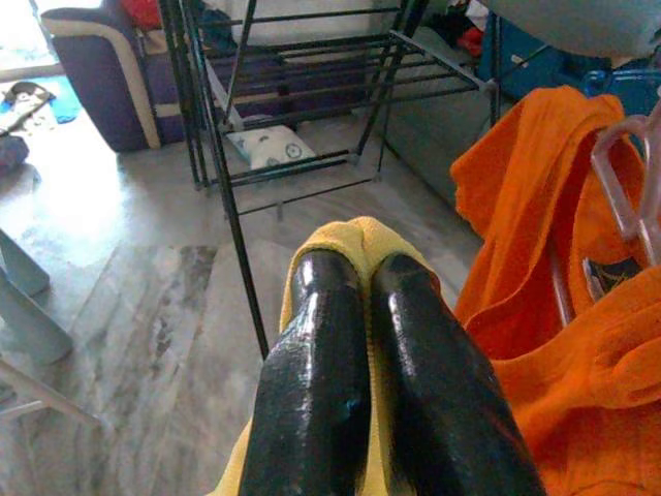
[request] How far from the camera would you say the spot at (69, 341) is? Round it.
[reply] 88 centimetres, roughly.
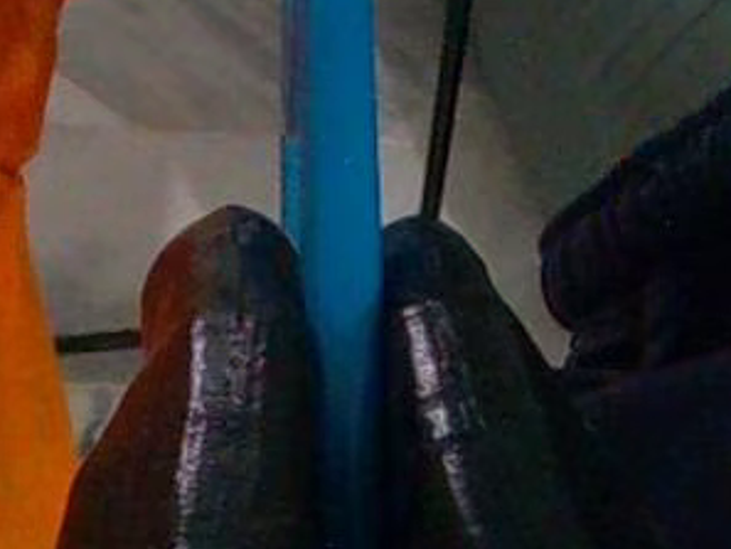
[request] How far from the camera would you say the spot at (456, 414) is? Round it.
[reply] 7 centimetres, roughly.
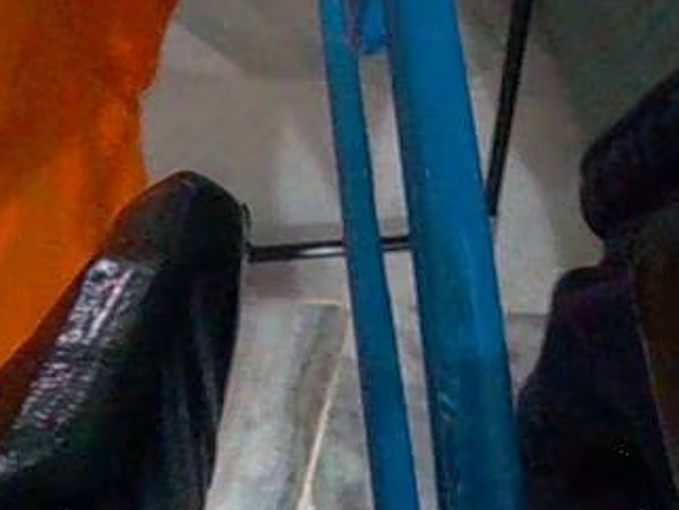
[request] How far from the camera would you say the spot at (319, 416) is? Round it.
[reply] 83 centimetres, roughly.
